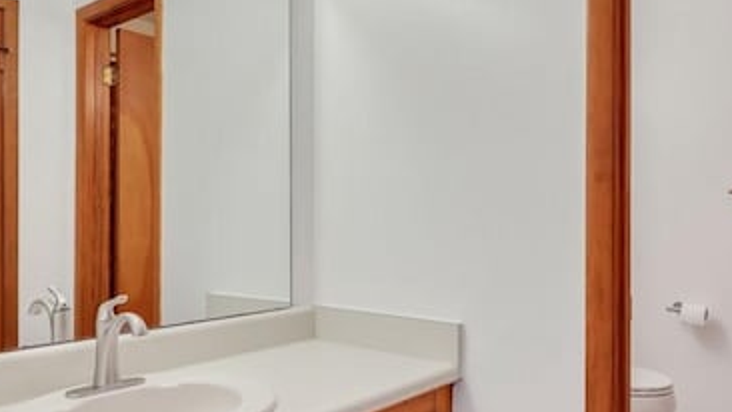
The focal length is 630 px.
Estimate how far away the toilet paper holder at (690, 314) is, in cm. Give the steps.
Edge pixels: (665, 310), (709, 315)
Real size ≈ 19.1 cm
Size in pixels = sqrt((709 - 665)^2 + (315 - 310)^2) = 44 px
Distance from the camera = focal length * real size / size in pixels = 630 * 19.1 / 44 = 273.5 cm
